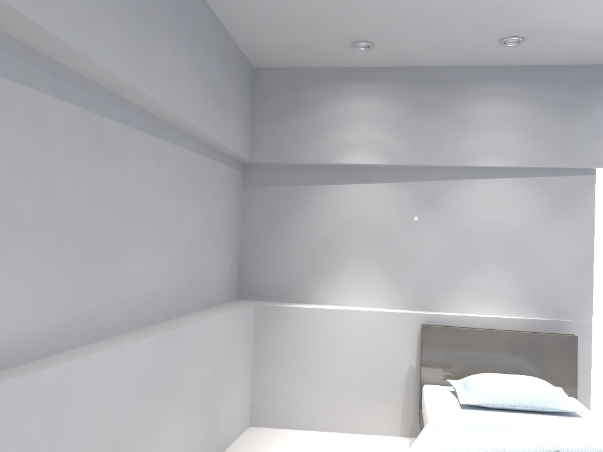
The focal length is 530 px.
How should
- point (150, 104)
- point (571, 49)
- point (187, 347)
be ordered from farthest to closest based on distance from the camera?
point (571, 49) → point (187, 347) → point (150, 104)

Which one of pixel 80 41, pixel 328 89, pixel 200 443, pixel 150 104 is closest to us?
pixel 80 41

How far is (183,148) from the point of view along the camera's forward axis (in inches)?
123

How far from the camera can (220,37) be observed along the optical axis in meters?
3.35

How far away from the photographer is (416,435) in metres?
3.83

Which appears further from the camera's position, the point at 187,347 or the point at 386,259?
the point at 386,259

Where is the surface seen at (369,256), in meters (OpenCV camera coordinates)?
(0.52, 0.23, 4.08)

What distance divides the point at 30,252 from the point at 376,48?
2.70 metres

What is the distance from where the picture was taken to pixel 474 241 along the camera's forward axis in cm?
395

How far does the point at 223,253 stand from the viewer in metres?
3.88

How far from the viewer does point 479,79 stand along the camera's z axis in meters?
3.94

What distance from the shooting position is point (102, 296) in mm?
2321

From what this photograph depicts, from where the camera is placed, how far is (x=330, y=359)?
12.8 ft

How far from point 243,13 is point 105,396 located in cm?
230

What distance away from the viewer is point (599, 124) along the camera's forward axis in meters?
3.80

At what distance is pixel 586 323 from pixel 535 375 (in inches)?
22.5

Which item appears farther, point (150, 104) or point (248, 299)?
point (248, 299)

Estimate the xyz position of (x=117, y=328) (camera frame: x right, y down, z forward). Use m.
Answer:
(-0.85, 0.48, 2.45)

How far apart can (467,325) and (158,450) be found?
2307mm

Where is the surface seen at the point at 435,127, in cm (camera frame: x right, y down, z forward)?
(101, -74, 397)

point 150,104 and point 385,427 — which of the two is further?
point 385,427

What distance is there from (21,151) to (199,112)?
135 centimetres

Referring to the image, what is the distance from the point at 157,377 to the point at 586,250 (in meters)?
3.06
